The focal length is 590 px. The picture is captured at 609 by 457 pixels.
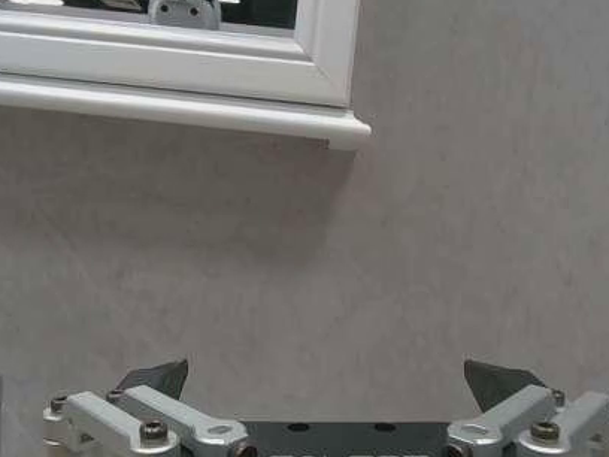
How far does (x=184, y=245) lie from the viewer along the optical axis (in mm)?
569

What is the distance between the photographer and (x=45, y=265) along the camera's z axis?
0.574 meters

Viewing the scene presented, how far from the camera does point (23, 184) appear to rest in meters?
0.570

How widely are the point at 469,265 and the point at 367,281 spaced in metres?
0.100

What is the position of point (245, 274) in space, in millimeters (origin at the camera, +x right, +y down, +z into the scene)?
(-58, 45, 569)

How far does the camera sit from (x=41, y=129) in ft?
1.857

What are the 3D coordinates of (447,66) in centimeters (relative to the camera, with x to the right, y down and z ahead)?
(13.5, -15.4, 55.2)

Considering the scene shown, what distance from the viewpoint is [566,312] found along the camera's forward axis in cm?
56.4

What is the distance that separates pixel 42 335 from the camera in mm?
578

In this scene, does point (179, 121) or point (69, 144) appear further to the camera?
point (69, 144)

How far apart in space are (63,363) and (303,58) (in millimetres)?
384

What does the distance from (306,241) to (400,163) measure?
4.62 inches

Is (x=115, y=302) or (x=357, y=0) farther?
(x=115, y=302)

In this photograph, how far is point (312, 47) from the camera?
44.8cm

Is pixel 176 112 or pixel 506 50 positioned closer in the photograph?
pixel 176 112

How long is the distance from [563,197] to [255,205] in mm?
296

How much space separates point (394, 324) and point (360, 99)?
221mm

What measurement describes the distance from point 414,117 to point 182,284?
0.909ft

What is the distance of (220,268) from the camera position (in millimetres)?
570

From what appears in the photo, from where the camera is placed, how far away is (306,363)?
57.4 cm

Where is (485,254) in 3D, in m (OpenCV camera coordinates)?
(0.175, 0.025, 0.563)
